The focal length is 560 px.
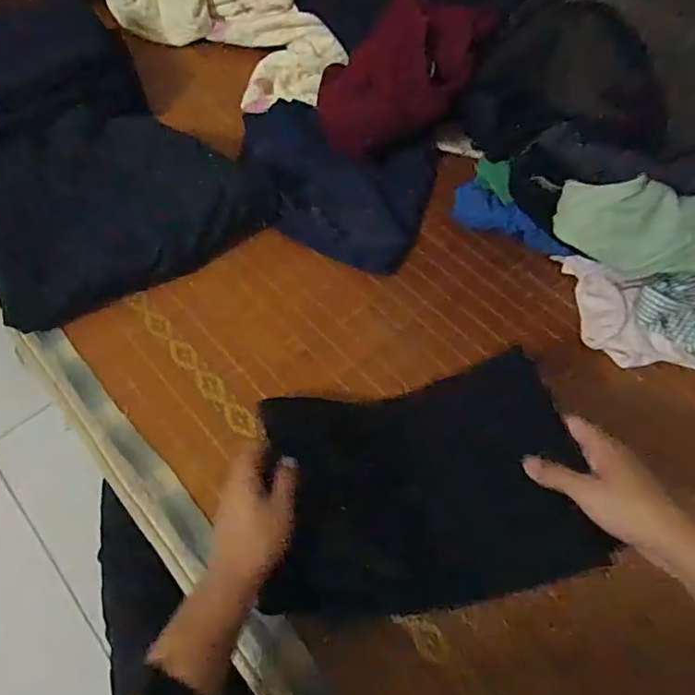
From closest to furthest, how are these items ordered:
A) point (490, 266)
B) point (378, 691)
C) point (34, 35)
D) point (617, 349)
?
point (378, 691)
point (617, 349)
point (490, 266)
point (34, 35)

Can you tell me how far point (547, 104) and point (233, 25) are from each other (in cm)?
64.6

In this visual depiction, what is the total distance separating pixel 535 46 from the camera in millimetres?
702

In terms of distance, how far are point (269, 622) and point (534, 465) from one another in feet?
0.98

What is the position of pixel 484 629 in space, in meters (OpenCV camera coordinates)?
(0.130, 0.274, 0.569)

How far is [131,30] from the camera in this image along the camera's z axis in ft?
3.30

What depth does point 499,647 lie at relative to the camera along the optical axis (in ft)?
1.85

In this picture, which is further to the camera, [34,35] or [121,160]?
[34,35]

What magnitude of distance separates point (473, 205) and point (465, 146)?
17.5 cm

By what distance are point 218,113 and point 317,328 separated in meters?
0.46

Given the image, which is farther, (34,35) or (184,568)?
(34,35)

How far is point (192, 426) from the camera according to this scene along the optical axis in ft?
2.15

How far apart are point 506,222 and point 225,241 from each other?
392 millimetres

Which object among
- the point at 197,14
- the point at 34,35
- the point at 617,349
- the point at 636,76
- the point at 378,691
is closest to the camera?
the point at 378,691

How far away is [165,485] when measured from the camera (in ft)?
2.02

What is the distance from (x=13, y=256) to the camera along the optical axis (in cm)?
68.7

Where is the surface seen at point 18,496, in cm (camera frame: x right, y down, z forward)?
(-54.3, 24.3, 88.6)

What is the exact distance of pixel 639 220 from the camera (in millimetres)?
658

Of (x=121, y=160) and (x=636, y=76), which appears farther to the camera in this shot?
(x=121, y=160)

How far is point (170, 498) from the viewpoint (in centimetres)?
60.9

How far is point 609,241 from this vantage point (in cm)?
66.2

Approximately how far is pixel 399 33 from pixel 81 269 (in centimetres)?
59.6

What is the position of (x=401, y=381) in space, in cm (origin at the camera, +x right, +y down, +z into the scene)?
(6.4, 4.2, 71.7)
